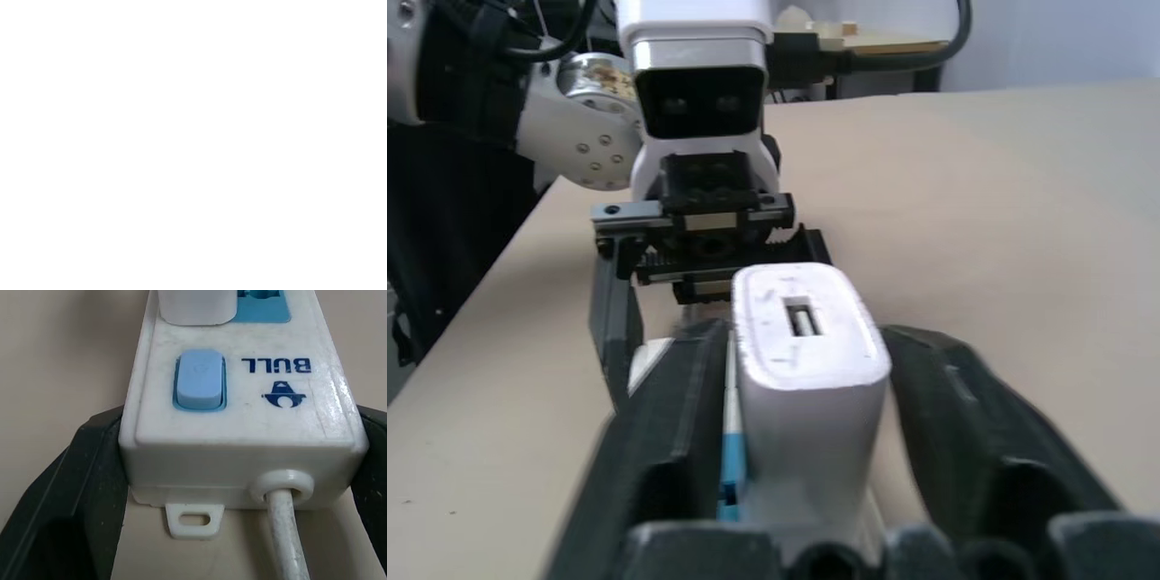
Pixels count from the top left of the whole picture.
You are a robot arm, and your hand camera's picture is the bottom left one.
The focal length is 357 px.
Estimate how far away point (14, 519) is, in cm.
6.1
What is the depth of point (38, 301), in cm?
16.7
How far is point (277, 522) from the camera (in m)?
0.084
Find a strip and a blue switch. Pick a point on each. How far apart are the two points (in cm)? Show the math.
Strip: at (244, 397), depth: about 8.8 cm
Blue switch: at (201, 380), depth: about 8.7 cm
Difference across the image: about 1.1 cm
Depth difference = 8.8 - 8.7 = 0.1 cm
Straight-line distance = sqrt(difference across the image^2 + depth difference^2) = sqrt(1.1^2 + 0.1^2) = 1.1 cm
